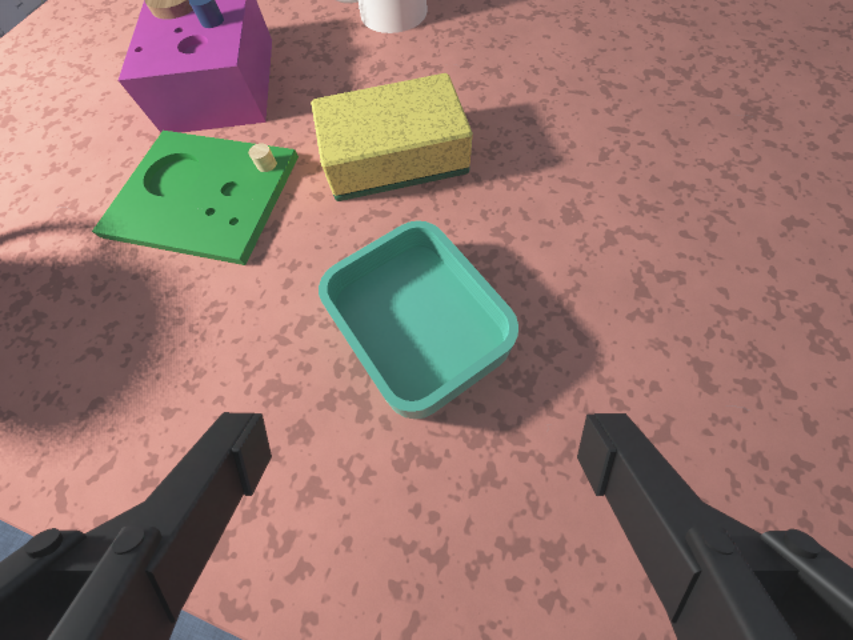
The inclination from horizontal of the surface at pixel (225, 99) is 90°.
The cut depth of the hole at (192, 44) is 6 mm.
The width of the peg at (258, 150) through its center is 16 mm.
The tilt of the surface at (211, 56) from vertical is 90°.
